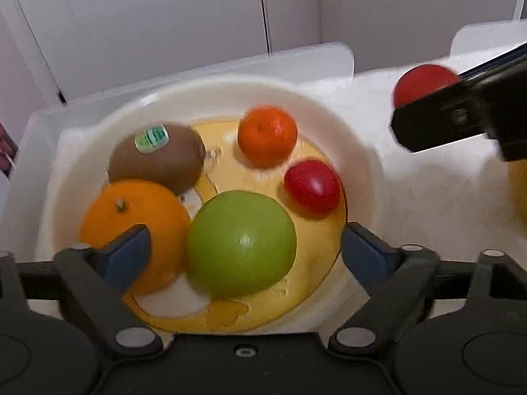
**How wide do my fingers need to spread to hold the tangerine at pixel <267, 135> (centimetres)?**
3.8cm

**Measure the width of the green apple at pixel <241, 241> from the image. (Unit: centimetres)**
4.9cm

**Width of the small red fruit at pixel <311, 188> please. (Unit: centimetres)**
3.4cm

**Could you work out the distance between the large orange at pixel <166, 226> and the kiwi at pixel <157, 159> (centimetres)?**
5.2cm

